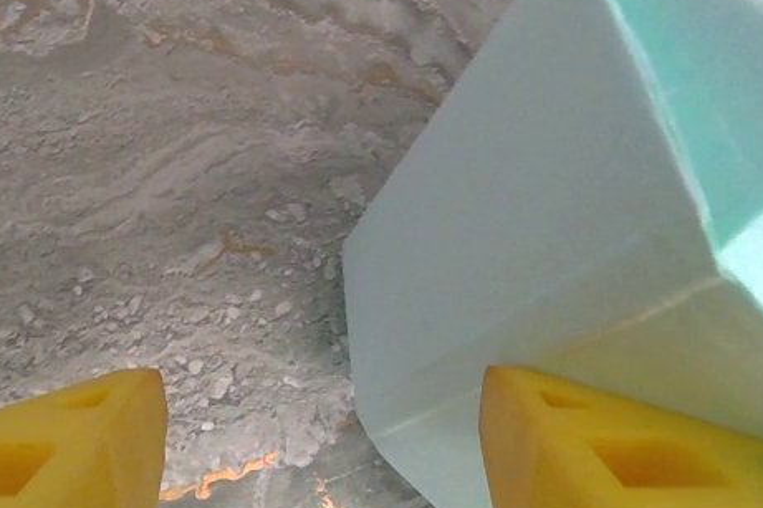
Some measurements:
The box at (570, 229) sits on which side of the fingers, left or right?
right
